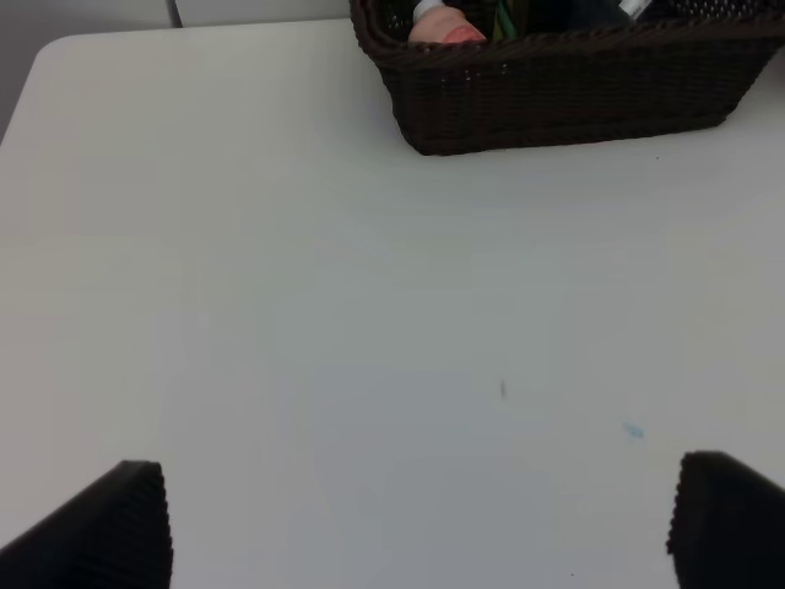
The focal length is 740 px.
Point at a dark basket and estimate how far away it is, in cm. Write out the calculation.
Pixel: (577, 92)
Endpoints: (382, 77), (756, 77)
Size in pixels = 756 - 382 = 374 px
Real size ~ 23.7 cm
Depth = focal length * real size / size in pixels = 740 * 23.7 / 374 = 46.9 cm
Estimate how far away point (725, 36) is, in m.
0.425
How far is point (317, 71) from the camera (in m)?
0.586
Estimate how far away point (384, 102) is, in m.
0.561
